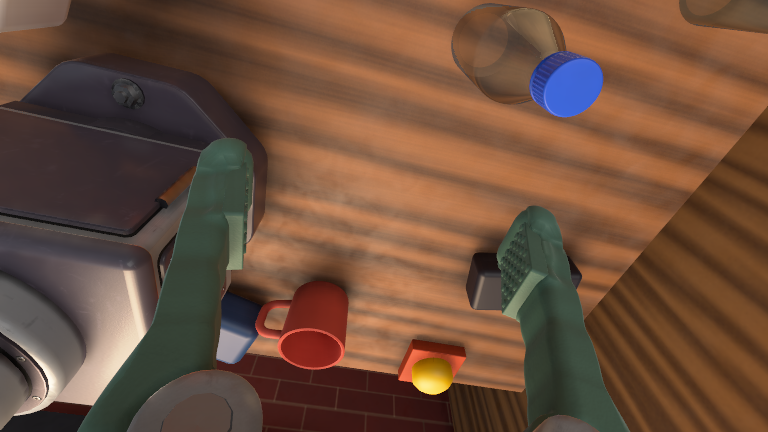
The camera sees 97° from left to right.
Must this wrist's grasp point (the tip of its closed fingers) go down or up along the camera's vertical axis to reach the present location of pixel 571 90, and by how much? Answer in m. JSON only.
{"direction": "up", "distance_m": 0.056}

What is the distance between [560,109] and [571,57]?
23mm

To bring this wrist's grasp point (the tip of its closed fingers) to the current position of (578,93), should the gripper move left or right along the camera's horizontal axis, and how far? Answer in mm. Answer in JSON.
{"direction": "right", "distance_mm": 93}

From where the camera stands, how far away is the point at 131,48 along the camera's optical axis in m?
0.32

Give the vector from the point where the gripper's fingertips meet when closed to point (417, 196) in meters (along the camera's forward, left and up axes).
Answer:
(0.269, -0.039, 0.018)

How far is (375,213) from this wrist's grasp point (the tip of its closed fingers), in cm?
28.3

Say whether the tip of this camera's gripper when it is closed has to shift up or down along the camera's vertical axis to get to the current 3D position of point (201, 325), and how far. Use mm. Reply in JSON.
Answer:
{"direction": "down", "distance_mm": 26}

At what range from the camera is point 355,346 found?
1.848 ft

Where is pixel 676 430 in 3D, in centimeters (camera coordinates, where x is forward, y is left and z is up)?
(53.4, -45.7, -33.5)

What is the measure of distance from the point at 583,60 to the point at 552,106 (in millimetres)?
23

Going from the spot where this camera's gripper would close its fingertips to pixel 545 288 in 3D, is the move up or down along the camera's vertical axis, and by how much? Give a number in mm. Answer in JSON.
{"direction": "down", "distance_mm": 26}

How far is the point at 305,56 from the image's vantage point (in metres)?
0.32

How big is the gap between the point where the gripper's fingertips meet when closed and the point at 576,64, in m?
0.11

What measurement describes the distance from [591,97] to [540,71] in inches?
1.08

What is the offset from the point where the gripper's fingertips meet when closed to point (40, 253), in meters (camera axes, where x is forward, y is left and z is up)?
(0.039, 0.177, -0.024)

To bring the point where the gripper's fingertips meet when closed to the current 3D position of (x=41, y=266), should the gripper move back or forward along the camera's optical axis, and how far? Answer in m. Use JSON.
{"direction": "forward", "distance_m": 0.043}

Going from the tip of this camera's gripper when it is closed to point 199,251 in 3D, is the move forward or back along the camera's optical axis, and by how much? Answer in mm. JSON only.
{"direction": "back", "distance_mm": 55}

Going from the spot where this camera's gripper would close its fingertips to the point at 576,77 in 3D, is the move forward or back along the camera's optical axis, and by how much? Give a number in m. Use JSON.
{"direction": "forward", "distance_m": 0.025}

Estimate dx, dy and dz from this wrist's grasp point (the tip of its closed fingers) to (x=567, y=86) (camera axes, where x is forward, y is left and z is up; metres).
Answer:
(0.027, -0.087, 0.057)

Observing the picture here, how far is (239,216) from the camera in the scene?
93 millimetres
